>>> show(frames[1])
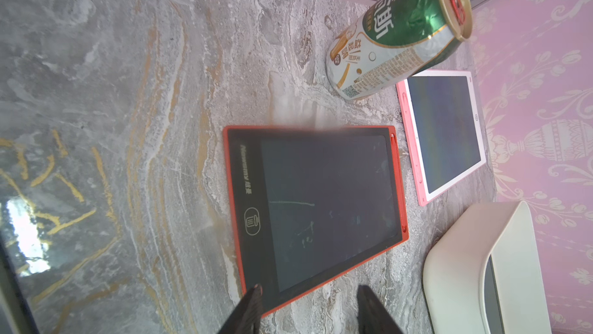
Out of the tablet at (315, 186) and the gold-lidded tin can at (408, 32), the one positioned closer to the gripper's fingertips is the tablet.
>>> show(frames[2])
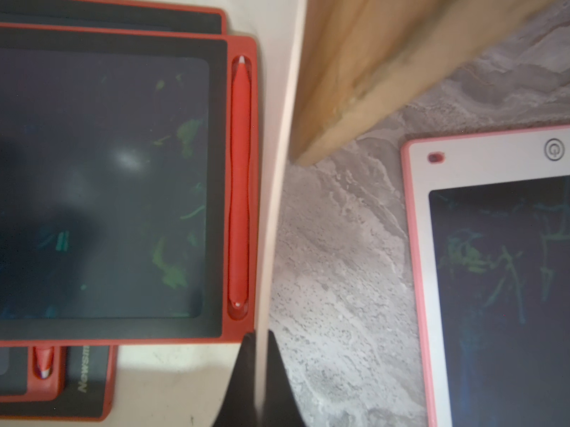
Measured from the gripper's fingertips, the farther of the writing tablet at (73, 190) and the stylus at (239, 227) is the writing tablet.
